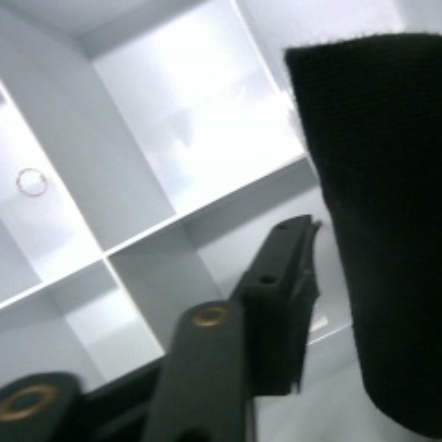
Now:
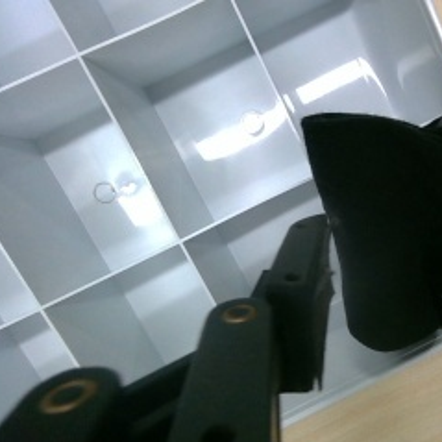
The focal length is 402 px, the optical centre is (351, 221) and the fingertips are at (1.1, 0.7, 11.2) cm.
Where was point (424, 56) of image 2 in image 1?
out of view
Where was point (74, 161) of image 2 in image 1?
out of view
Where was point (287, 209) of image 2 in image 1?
[277, 204]
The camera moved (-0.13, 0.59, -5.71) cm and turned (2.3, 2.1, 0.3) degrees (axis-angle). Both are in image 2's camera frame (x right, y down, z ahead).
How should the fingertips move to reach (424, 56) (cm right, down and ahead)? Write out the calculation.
Match in image 1: out of view, so can't triangulate
Estimated depth ≈ 15.8 cm
Right of the camera = (x - centre x) * depth / focal length = (424 - 351) * 15.8 / 402 = 2.9 cm
Down from the camera = (y - centre y) * depth / focal length = (56 - 221) * 15.8 / 402 = -6.5 cm
Offset = (right, down, depth) - fingertips = (2.9, -6.5, 15.8) - (1.1, 0.7, 11.2) = (1.8, -7.2, 4.6) cm
Between the fingers? no
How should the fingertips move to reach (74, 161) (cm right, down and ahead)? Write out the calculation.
Match in image 1: out of view, so can't triangulate
Estimated depth ≈ 20.4 cm
Right of the camera ≈ -14.2 cm
Down from the camera ≈ -3.0 cm
Offset = (right, down, depth) - fingertips = (-14.2, -3.0, 20.4) - (1.1, 0.7, 11.2) = (-15.3, -3.7, 9.2) cm
Between the fingers? no
